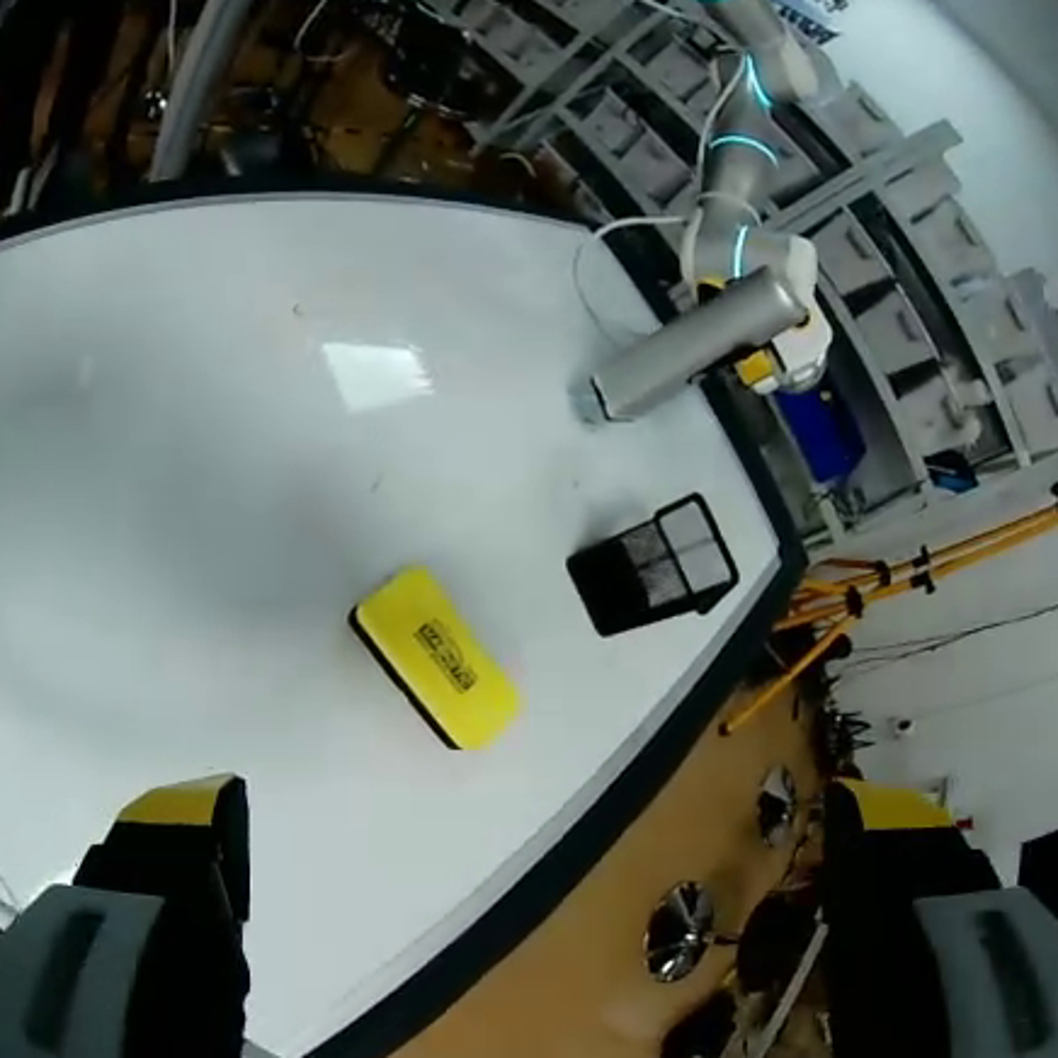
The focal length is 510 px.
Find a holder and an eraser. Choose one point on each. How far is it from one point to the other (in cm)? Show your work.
Holder: at (656, 561), depth ≈ 35.0 cm
Eraser: at (435, 656), depth ≈ 28.7 cm
Offset across the image ≈ 15.2 cm
Depth offset = 35.0 - 28.7 = 6.3 cm
Total distance = √(offset across the image² + depth offset²) = √(15.2² + 6.3²) = 16.5 cm
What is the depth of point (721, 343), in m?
0.330
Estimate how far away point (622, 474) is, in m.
0.498
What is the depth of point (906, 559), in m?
1.876
